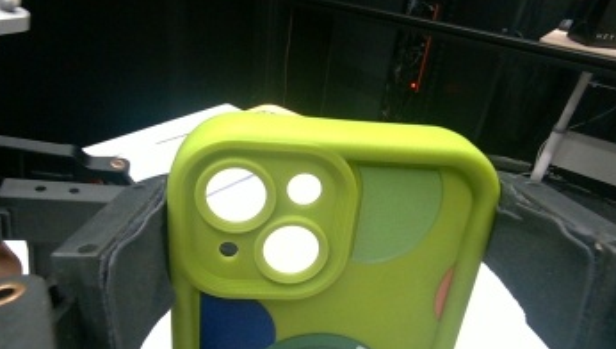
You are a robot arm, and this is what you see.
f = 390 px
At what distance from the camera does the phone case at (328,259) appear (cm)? 8.7
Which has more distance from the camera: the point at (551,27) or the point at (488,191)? point at (551,27)
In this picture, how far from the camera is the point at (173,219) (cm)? 7.8
